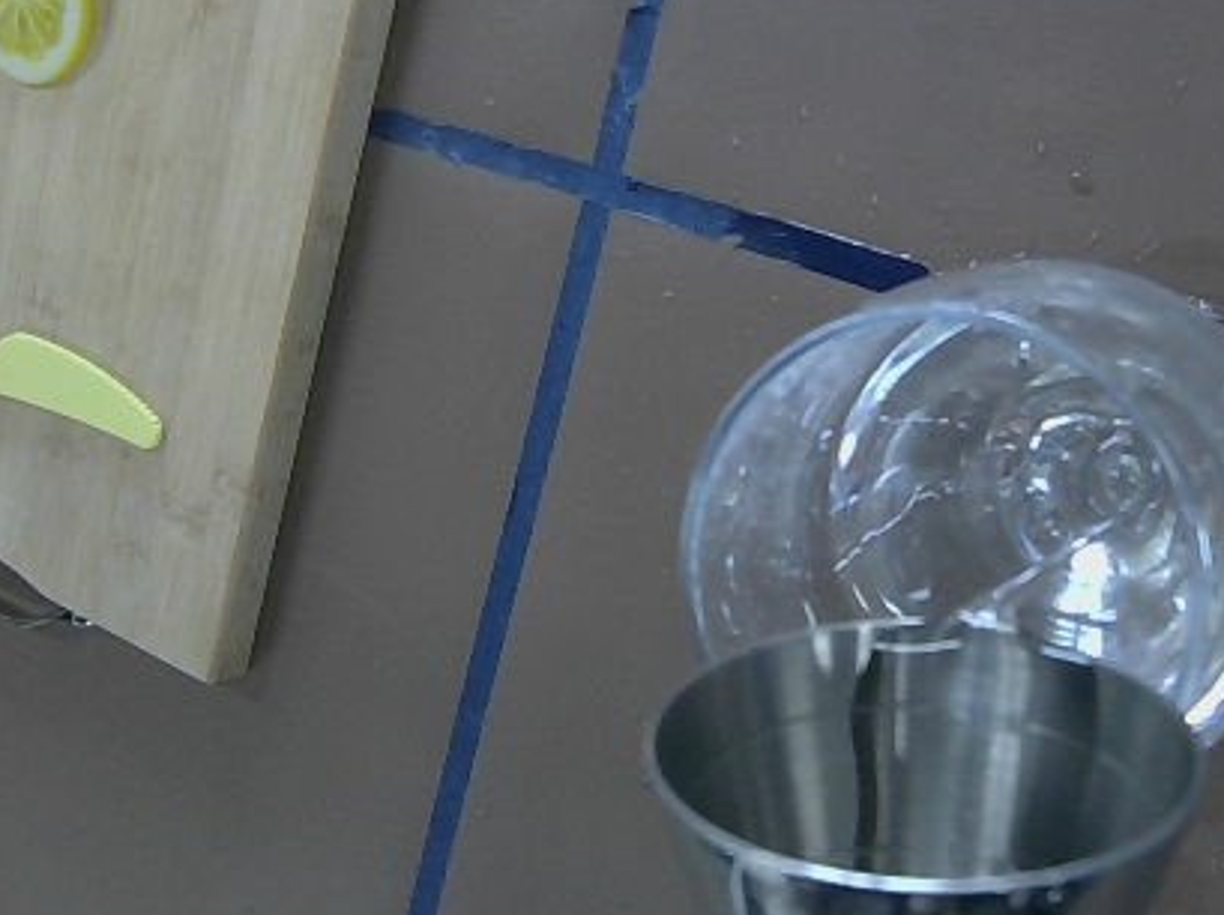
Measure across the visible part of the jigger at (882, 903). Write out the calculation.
Actual span ≈ 5.4 cm
Opposite edges: (704, 903), (1147, 903)
Span in the image = 1147 − 704 = 443 px
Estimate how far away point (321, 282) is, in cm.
42.9
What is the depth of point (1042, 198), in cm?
34.7
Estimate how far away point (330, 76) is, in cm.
41.0
